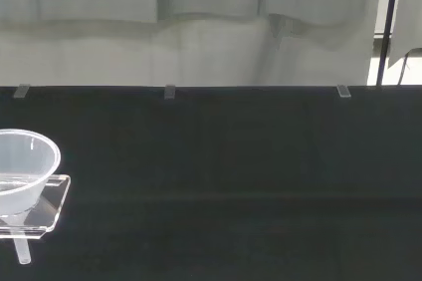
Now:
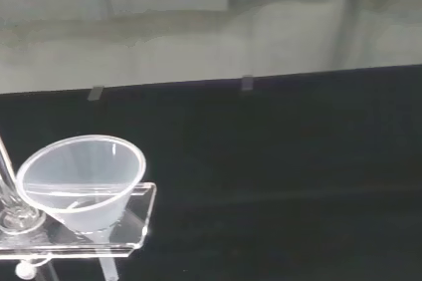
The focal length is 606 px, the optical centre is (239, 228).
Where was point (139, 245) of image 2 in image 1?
[51, 229]
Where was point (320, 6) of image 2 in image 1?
[245, 26]
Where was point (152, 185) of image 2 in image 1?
[67, 178]
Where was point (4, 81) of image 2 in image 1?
out of view
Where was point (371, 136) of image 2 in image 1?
[278, 148]
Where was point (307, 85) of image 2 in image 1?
[225, 98]
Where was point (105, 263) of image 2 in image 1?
[19, 245]
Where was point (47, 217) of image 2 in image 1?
out of view
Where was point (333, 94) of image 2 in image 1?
[248, 108]
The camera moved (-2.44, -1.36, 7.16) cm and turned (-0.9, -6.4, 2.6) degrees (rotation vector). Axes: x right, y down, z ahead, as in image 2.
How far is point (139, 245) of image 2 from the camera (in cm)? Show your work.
In image 1: (51, 229)
Lens distortion: small
Without the rotation = (51, 229) rotated by (0.9, 6.4, -2.6) degrees = (123, 226)
Disparity in y = 226 − 245 = -19 px
Pixels from centre = 226 − 228 = -2 px
Depth = (focal length × move down − pixels from centre × move ahead) ÷ disparity = (606 × (-1.36) − (-2) × 7.16) ÷ (-19) = (-824.16 − (-14.32)) ÷ (-19) = -809.84 ÷ (-19) = 42.6 cm
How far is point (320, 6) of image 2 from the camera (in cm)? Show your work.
In image 1: (245, 26)
Lens distortion: small
Without the rotation = (245, 26) rotated by (0.9, 6.4, -2.6) degrees = (304, 12)
Disparity in x = 304 − 320 = -16 px
Pixels from centre = 304 − 239 = 65 px
Depth = (focal length × move right − pixels from centre × move ahead) ÷ disparity = (606 × (-2.44) − 65 × 7.16) ÷ (-16) = (-1478.64 − 465.4) ÷ (-16) = -1944.04 ÷ (-16) = 121.5 cm
